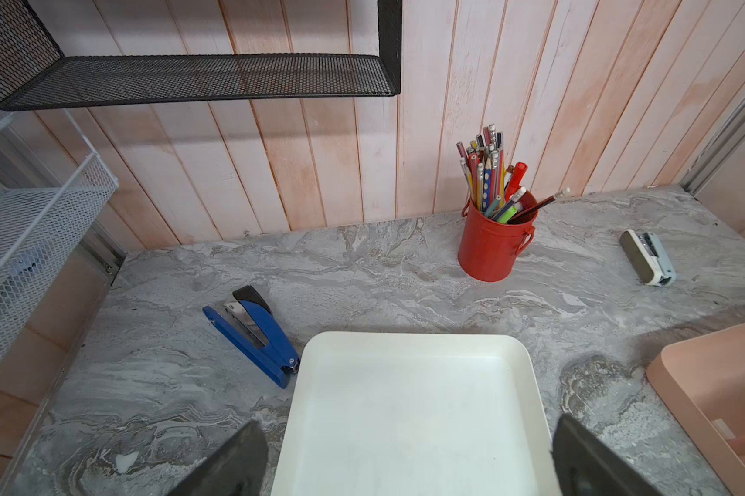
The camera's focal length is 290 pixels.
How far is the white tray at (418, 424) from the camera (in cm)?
30.1
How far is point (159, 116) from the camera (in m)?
0.384
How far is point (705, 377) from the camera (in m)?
0.375
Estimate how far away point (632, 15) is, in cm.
42.1
